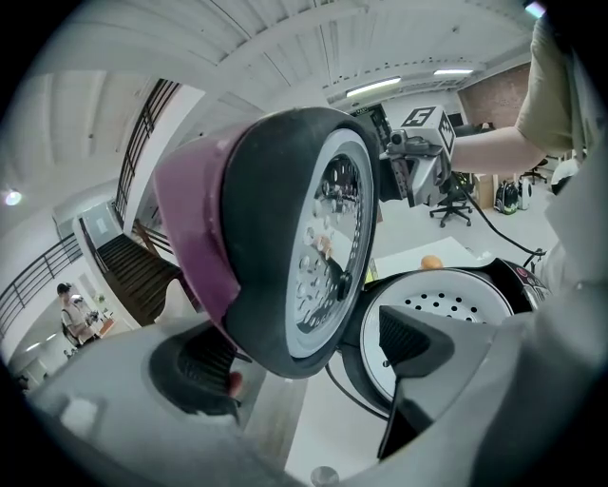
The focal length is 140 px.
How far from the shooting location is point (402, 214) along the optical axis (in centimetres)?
230.8

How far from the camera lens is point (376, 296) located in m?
0.234

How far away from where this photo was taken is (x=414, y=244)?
1556mm

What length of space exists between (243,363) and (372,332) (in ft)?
3.641

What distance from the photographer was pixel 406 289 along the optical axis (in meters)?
0.236

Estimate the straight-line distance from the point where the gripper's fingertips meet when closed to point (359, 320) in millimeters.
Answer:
152

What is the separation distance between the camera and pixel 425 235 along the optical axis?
1584 mm

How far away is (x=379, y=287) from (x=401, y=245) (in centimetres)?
179.1

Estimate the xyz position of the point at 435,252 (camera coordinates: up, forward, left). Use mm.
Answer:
(-53, 452, -513)

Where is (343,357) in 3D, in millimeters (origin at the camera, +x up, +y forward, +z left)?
(-177, 175, -56)

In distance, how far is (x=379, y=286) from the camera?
0.828 feet

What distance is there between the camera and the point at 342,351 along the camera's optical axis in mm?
183

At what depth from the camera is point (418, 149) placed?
15.5 centimetres

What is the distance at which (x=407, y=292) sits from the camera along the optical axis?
0.236m

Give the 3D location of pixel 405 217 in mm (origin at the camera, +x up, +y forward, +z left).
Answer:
(377, 2166, -1706)

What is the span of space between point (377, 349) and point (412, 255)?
18.59 inches

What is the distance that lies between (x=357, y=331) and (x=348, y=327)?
1.9 centimetres

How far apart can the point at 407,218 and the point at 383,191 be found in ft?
8.093

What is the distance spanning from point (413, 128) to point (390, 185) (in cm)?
10.6
